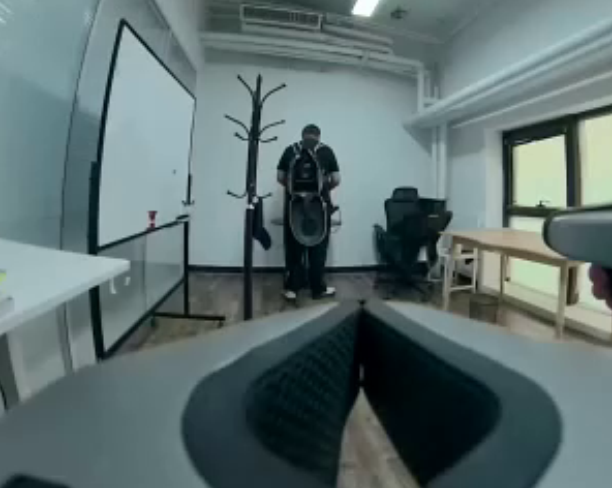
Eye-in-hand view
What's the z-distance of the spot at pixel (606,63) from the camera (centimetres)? ~123 centimetres
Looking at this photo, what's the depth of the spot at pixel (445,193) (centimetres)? ~353 centimetres
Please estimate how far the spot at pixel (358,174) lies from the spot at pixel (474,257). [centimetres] ~159 centimetres
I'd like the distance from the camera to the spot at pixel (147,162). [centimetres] ~144 centimetres
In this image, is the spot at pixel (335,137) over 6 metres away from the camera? No
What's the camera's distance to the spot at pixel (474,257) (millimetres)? ~2990 millimetres
